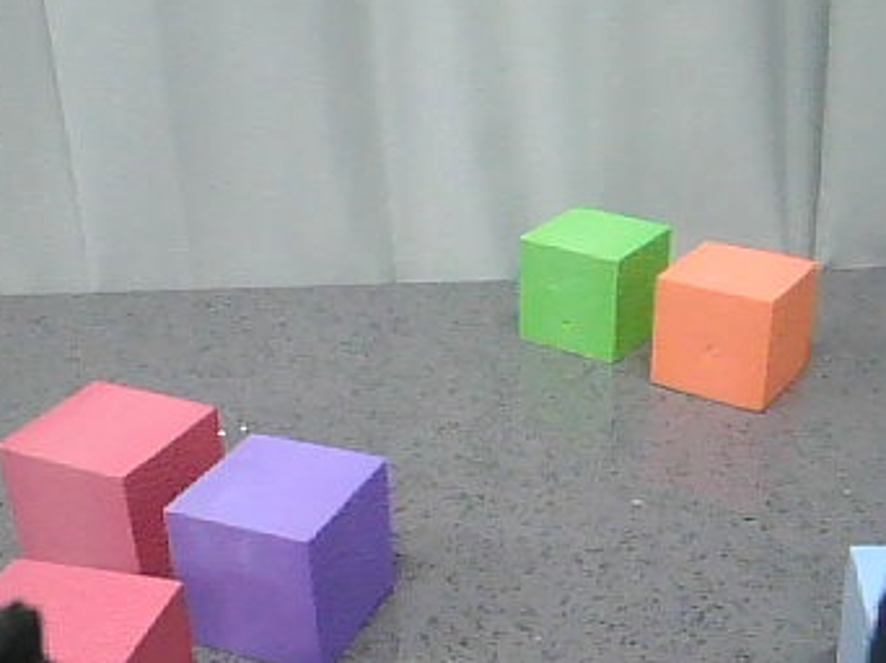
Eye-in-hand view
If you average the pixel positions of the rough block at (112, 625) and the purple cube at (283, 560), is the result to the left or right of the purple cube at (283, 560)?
left
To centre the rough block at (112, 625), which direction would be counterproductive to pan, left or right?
right
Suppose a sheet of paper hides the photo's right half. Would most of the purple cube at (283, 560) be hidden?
no
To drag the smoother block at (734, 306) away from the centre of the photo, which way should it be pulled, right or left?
right
